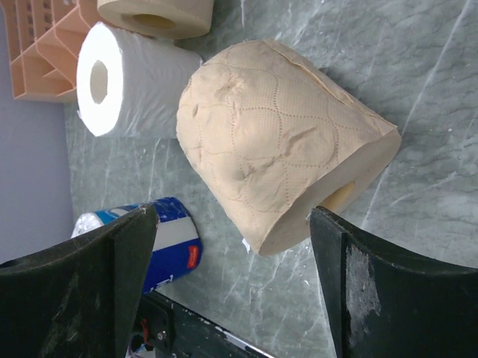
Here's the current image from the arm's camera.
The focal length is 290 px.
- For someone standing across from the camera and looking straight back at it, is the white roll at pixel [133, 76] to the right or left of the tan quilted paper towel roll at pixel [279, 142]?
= right
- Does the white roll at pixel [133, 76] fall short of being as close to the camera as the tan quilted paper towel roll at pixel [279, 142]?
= yes
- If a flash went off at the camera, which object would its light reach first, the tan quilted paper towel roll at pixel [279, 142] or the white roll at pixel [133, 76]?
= the tan quilted paper towel roll
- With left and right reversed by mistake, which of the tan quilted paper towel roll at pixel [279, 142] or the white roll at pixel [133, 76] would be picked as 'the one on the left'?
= the tan quilted paper towel roll
